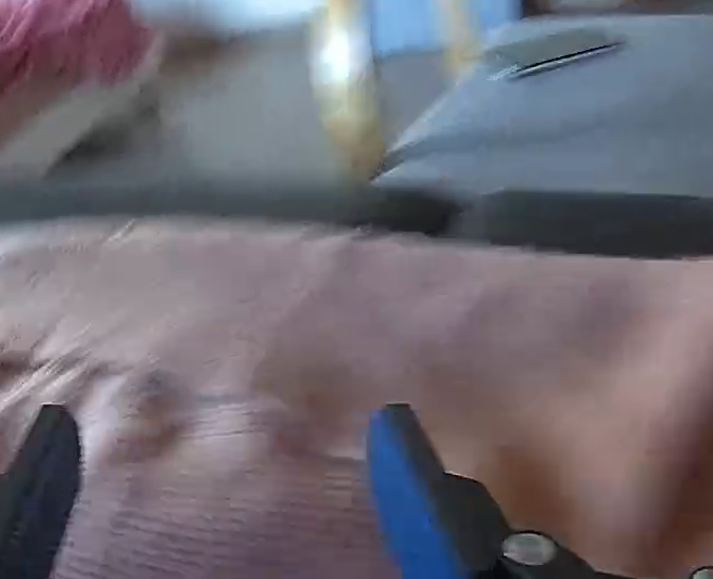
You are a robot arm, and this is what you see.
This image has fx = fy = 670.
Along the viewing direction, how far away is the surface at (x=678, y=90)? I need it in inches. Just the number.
22.0

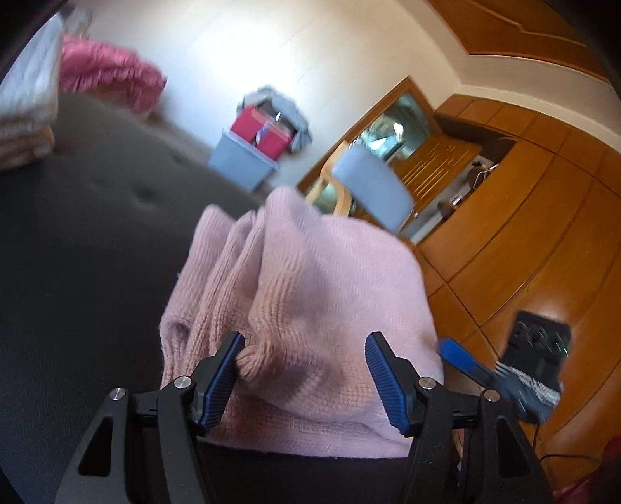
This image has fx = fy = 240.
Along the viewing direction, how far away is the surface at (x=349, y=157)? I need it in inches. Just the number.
36.9

